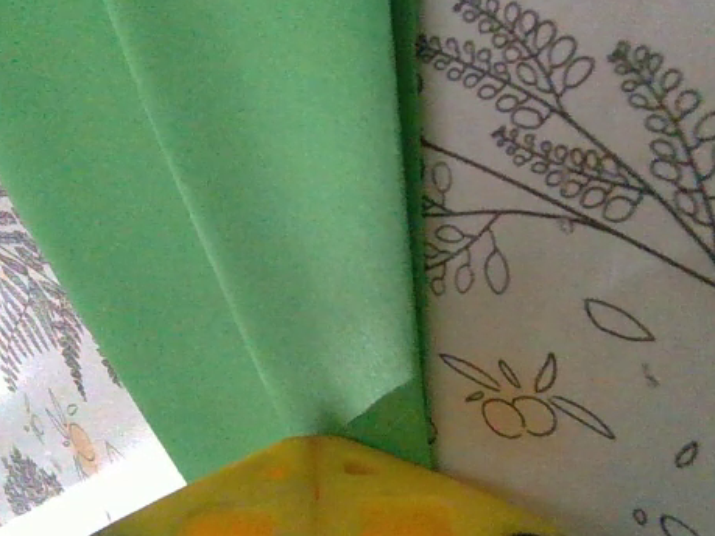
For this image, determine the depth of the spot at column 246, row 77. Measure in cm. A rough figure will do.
7 cm
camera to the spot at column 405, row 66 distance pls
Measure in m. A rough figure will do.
0.06 m
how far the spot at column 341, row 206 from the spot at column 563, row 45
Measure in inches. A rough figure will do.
1 in
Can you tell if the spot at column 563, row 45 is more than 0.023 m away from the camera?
yes
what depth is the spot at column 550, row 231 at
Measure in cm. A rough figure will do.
6 cm
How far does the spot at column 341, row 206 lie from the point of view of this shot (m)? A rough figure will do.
0.07 m
